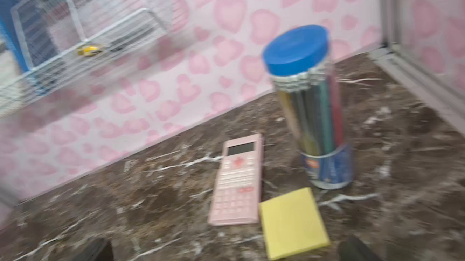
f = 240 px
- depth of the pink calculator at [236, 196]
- Roughly 38 cm from the viewpoint.
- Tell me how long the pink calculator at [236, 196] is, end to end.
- Around 16 cm long.
